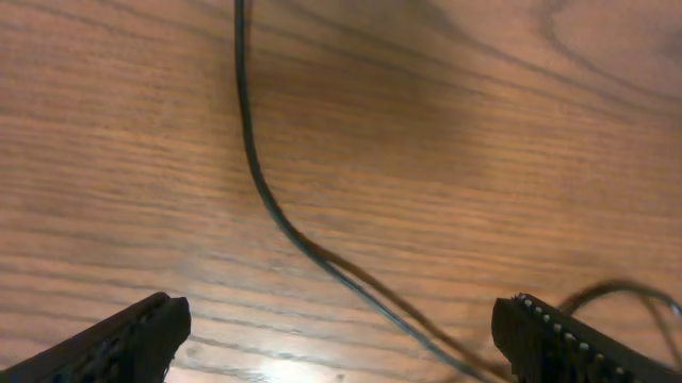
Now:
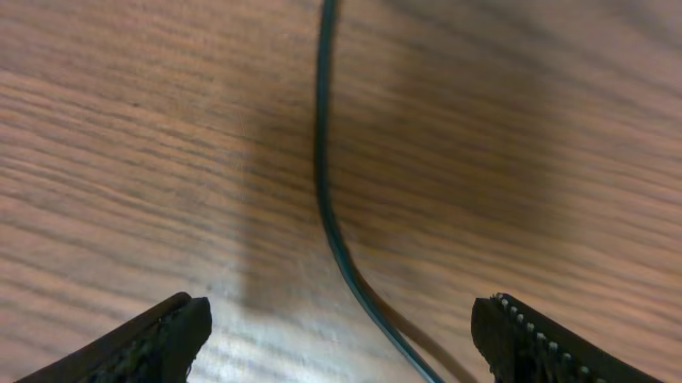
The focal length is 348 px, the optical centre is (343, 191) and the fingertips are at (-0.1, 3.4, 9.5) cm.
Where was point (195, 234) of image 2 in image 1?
[169, 215]
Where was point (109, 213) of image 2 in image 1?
[98, 209]
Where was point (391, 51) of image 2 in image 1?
[293, 47]
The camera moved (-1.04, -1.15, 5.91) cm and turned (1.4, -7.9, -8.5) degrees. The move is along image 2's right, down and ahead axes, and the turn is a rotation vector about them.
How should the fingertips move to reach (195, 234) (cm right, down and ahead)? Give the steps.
Match in image 1: (169, 215)
Lens distortion: small
With the camera's turn undone = (169, 215) rotated by (-1.4, 7.9, 8.5) degrees = (223, 201)
Disparity in y = 201 − 234 = -33 px
Pixels from centre = 201 − 191 = 10 px
Depth = (focal length × move down − pixels from centre × move ahead) ÷ disparity = (348 × (-1.15) − 10 × 5.91) ÷ (-33) = (-400.2 − 59.1) ÷ (-33) = -459.3 ÷ (-33) = 13.9 cm
Right of the camera = (x − centre x) × depth ÷ focal length = (195 − 343) × 13.9 ÷ 348 = -5.9 cm
Down from the camera = (y − centre y) × depth ÷ focal length = (234 − 191) × 13.9 ÷ 348 = 1.7 cm
From the fingertips = (right, down, depth) − fingertips = (-5.9, 1.7, 13.9) − (-0.1, 3.4, 9.5) = (-5.8, -1.7, 4.4) cm
Is that point where the fingertips would close? no
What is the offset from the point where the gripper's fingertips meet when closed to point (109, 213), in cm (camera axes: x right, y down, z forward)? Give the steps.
Match in image 1: (98, 209)
Lens distortion: small
With the camera's turn undone = (98, 209) rotated by (-1.4, 7.9, 8.5) degrees = (163, 186)
Disparity in x = 163 − 109 = 54 px
Pixels from centre = 163 − 343 = -180 px
Depth = (focal length × move right − pixels from centre × move ahead) ÷ disparity = (348 × (-1.04) − (-180) × 5.91) ÷ 54 = (-361.92 − (-1063.8)) ÷ 54 = 701.88 ÷ 54 = 13.0 cm
Right of the camera = (x − centre x) × depth ÷ focal length = (109 − 343) × 13.0 ÷ 348 = -8.7 cm
Down from the camera = (y − centre y) × depth ÷ focal length = (213 − 191) × 13.0 ÷ 348 = 0.8 cm
From the fingertips = (right, down, depth) − fingertips = (-8.7, 0.8, 13.0) − (-0.1, 3.4, 9.5) = (-8.6, -2.6, 3.5) cm
Is that point where the fingertips would close? no
